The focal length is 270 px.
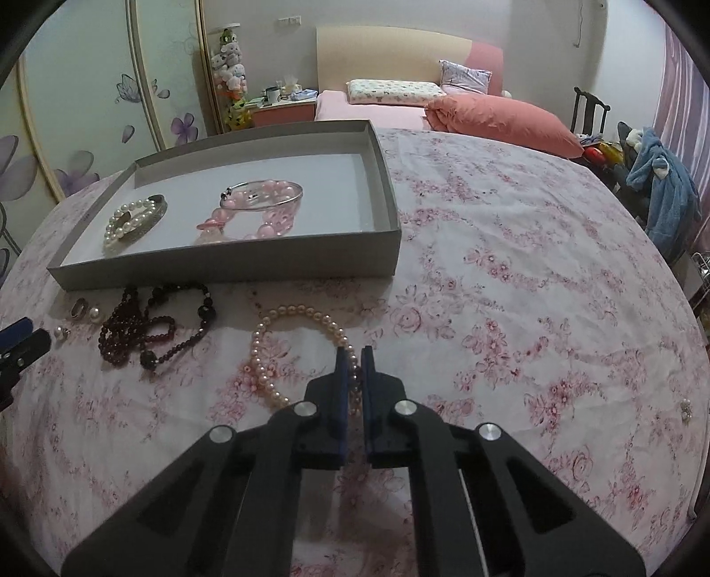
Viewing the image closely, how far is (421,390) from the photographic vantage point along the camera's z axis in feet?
0.387

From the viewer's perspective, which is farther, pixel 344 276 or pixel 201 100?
pixel 201 100

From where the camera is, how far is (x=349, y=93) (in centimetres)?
141.5

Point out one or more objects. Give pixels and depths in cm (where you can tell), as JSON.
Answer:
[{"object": "pink bead bracelet", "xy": [262, 204]}, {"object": "pink pearl bracelet", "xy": [284, 313]}, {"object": "grey tray", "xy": [222, 266], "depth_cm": 14.4}, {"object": "bangle", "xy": [133, 220]}]

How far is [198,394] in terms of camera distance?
0.115 metres

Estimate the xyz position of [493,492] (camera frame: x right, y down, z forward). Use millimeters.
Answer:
(31, 46, 43)

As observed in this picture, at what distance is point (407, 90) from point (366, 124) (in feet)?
5.213

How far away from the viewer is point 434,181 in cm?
23.5

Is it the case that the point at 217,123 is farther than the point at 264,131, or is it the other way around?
the point at 217,123

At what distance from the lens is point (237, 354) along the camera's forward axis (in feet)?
0.425

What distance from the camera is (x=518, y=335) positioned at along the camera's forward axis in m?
0.134

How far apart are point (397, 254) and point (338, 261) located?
0.107ft

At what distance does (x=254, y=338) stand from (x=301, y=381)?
0.036 m

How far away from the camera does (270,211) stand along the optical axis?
0.196 metres

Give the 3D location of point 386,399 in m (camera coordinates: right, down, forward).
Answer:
(0.010, 0.034, 0.079)

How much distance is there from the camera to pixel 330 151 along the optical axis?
27.0 cm

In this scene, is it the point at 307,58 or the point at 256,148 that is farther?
the point at 307,58

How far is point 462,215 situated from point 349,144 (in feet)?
0.503
